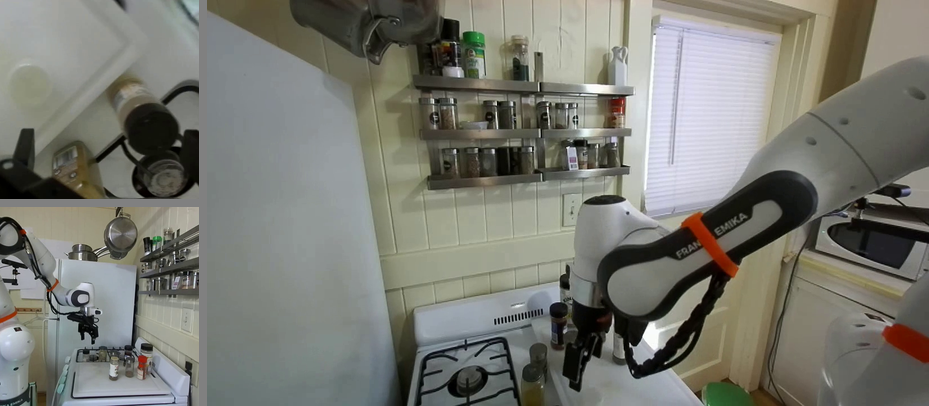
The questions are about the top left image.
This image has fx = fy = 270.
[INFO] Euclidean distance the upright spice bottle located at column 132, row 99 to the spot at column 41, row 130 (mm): 105
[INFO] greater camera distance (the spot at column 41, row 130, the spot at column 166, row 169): spot at column 166, row 169
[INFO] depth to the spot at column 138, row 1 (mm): 298
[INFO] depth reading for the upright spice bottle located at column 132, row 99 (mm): 274
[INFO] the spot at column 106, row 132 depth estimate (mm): 359
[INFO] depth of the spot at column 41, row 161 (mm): 353
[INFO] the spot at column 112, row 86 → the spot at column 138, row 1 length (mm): 92
